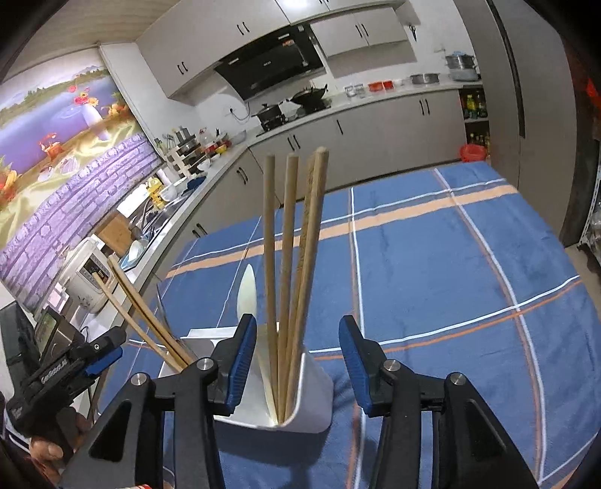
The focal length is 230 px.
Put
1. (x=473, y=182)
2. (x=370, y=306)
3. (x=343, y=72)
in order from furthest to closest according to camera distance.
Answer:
(x=343, y=72) > (x=473, y=182) > (x=370, y=306)

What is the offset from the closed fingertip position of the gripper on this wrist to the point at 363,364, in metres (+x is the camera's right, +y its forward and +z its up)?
(0.024, -0.051, -0.003)

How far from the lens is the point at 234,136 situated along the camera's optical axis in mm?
2164

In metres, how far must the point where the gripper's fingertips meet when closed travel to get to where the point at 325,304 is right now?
0.16

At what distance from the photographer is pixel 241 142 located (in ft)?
6.47

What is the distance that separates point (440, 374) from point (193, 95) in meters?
2.92

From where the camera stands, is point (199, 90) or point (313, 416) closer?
point (313, 416)

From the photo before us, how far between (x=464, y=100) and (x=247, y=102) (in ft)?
7.01

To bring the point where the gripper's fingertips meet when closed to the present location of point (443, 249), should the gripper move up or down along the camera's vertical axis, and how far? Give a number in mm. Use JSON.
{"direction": "up", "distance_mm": 51}

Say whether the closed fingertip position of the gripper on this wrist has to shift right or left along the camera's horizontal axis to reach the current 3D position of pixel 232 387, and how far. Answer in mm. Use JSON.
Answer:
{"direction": "left", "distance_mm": 24}

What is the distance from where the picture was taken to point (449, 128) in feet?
4.68

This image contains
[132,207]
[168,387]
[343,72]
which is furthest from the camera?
[343,72]

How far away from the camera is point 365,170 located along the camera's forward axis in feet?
6.20

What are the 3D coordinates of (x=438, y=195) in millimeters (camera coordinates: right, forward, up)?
(240, 327, 110)

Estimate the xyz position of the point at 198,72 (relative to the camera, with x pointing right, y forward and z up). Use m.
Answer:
(-0.905, 1.458, 1.732)

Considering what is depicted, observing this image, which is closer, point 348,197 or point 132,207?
point 348,197

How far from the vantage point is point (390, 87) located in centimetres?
152.8

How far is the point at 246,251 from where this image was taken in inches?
17.69

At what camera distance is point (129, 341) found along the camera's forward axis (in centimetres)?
40.6

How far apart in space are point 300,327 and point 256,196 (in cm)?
183.1

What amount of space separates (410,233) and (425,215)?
4.6 cm

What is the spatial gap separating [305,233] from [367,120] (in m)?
1.92

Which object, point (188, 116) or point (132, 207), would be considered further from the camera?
point (188, 116)

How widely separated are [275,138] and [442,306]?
6.342 feet

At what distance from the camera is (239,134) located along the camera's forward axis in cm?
207.8

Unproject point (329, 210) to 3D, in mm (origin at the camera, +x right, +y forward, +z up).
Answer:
(63, 426, 93)

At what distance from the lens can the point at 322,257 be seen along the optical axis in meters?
0.35
